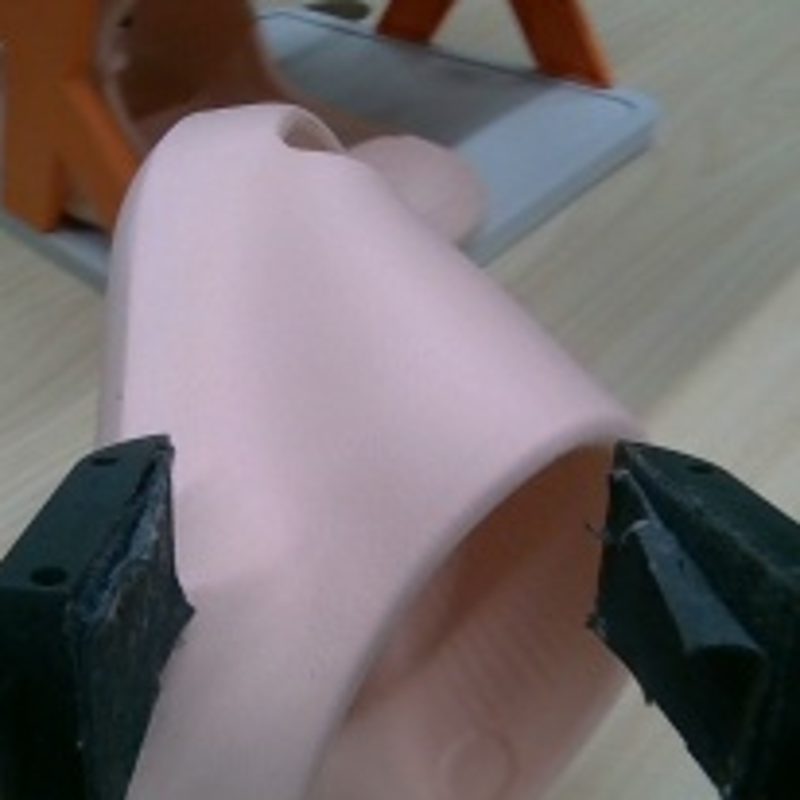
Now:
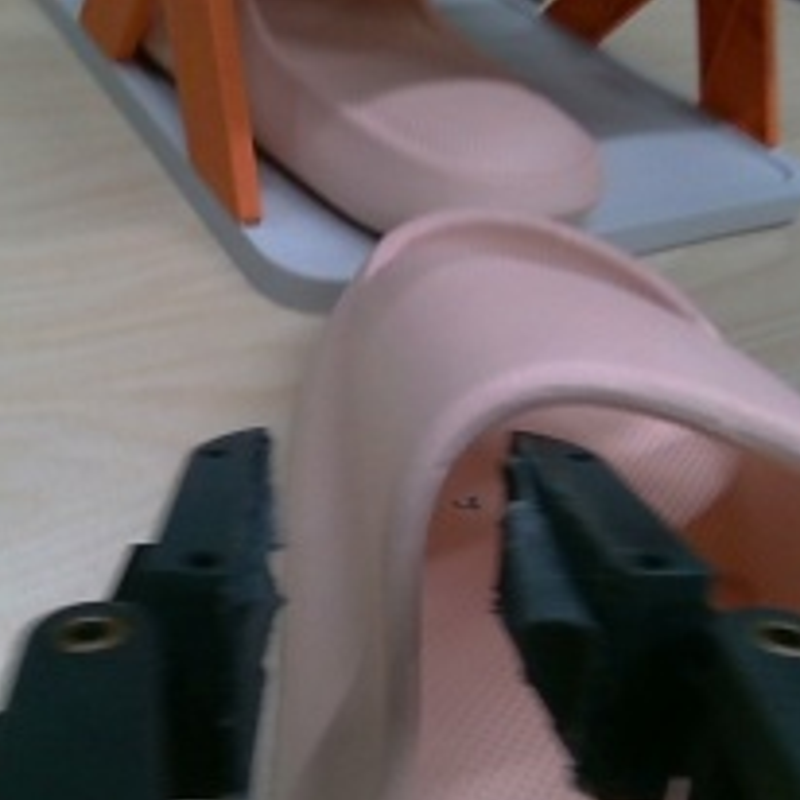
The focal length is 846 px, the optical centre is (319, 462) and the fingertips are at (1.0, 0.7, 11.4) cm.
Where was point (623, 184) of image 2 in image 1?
[496, 175]
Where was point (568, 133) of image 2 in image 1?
[439, 157]
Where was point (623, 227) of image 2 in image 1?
[511, 215]
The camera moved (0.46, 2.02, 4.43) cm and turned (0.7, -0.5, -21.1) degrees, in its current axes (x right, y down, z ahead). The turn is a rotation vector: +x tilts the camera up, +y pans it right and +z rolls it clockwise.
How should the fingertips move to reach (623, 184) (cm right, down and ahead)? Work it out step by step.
Same point in image 1: (496, 175)
Lens distortion: small
Corrected for the turn = (496, 175) rotated by (-0.7, 0.5, 21.1) degrees = (592, 270)
Disparity in y = 270 - 184 = 86 px
Pixels from centre = 270 - 462 = -192 px
Depth = (focal length · move down - pixels from centre · move ahead) / disparity = (846 · 2.02 - (-192) · 4.43) / 86 = (1708.92 - (-850.56)) / 86 = 2559.48 / 86 = 29.8 cm
Right of the camera = (x - centre x) · depth / focal length = (623 - 319) · 29.8 / 846 = 10.7 cm
Down from the camera = (y - centre y) · depth / focal length = (184 - 462) · 29.8 / 846 = -9.8 cm
Offset = (right, down, depth) - fingertips = (10.7, -9.8, 29.8) - (1.0, 0.7, 11.4) = (9.7, -10.5, 18.4) cm
Between the fingers? no
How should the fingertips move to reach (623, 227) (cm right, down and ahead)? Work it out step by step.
Same point in image 1: (511, 215)
Lens distortion: small
Corrected for the turn = (511, 215) rotated by (-0.7, 0.5, 21.1) degrees = (592, 312)
Disparity in y = 312 - 227 = 85 px
Pixels from centre = 312 - 462 = -150 px
Depth = (focal length · move down - pixels from centre · move ahead) / disparity = (846 · 2.02 - (-150) · 4.43) / 85 = (1708.92 - (-664.5)) / 85 = 2373.42 / 85 = 27.9 cm
Right of the camera = (x - centre x) · depth / focal length = (623 - 319) · 27.9 / 846 = 10.0 cm
Down from the camera = (y - centre y) · depth / focal length = (227 - 462) · 27.9 / 846 = -7.8 cm
Offset = (right, down, depth) - fingertips = (10.0, -7.8, 27.9) - (1.0, 0.7, 11.4) = (9.0, -8.5, 16.5) cm
Between the fingers? no
